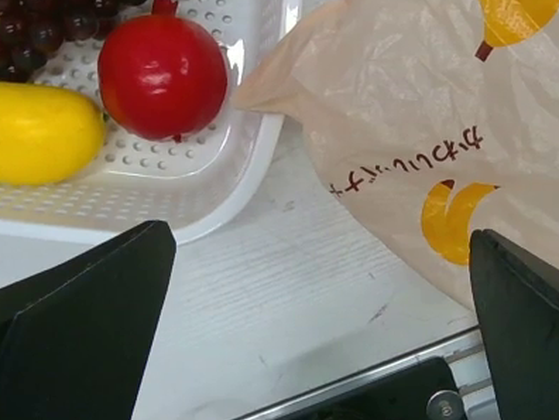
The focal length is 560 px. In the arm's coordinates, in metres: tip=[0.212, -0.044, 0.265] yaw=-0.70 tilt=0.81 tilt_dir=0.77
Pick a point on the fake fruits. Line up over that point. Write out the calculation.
Fake fruits: pixel (163, 75)
Spot straight below the gripper: (297, 170)
Offset right in the picture ≈ -0.077 m
Offset up in the picture ≈ 0.059 m
Picture right, in the arm's axes = (cos(yaw), sin(yaw)) = (cos(-0.70), sin(-0.70)) = (0.765, -0.644)
Picture up, in the arm's axes = (-sin(yaw), cos(yaw)) = (0.644, 0.765)
Move = offset right * picture right + offset up * picture up = -0.077 * (0.765, -0.644) + 0.059 * (0.644, 0.765) = (-0.021, 0.095) m
Goal = tip + move = (0.212, -0.044) + (-0.021, 0.095) = (0.191, 0.051) m
Length of the move = sqrt((-0.021)^2 + 0.095^2) = 0.097 m
Lined up already (within 0.02 m)? 0.097 >= 0.02, so no
